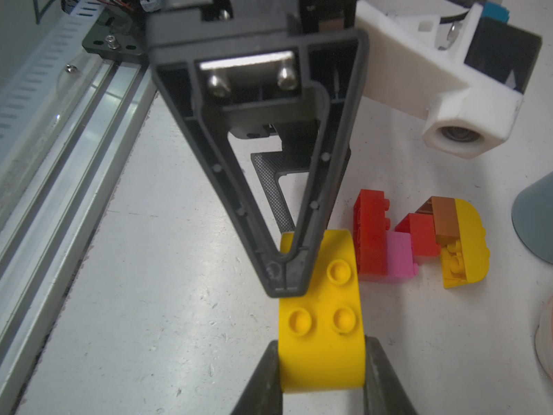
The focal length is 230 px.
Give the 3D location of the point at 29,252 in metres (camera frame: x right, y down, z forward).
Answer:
(-0.191, 0.034, 0.207)

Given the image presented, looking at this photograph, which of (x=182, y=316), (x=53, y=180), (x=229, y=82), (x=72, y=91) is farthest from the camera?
(x=72, y=91)

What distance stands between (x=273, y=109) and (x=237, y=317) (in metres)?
0.15

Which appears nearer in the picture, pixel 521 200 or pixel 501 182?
pixel 521 200

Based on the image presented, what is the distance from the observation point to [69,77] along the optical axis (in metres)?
0.28

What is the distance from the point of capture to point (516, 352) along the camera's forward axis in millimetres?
156

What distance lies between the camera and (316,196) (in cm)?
8.1

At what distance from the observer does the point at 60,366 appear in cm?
17.6

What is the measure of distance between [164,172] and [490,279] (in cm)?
30.7

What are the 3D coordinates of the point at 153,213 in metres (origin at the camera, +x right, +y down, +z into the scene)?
(-0.106, 0.005, 0.218)

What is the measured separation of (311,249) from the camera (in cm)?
8.2

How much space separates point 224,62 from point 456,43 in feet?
0.32

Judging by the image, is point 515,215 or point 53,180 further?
point 53,180

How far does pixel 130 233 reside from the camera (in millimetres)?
212

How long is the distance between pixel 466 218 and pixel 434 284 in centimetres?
5.7

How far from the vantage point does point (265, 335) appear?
17.4 cm

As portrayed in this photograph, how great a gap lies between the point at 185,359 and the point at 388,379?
0.15m

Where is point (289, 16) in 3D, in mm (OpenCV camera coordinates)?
(4, -53, 71)

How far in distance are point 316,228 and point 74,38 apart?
38.0 cm

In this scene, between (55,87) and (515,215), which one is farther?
(55,87)

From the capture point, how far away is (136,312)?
0.612ft

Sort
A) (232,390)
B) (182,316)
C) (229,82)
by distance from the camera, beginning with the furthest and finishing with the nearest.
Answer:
1. (182,316)
2. (232,390)
3. (229,82)

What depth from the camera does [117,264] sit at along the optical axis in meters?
0.20
